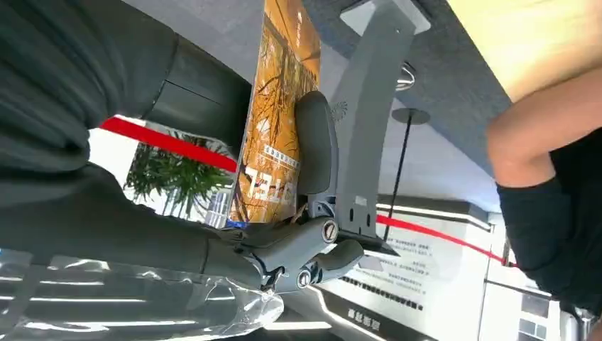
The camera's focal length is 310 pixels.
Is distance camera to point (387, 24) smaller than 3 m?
Yes.
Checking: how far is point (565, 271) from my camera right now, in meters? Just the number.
0.562
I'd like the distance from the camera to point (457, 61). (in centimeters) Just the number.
158.0
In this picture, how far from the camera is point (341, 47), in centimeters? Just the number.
168.6
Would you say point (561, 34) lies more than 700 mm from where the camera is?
No.
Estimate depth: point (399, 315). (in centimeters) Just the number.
485.6
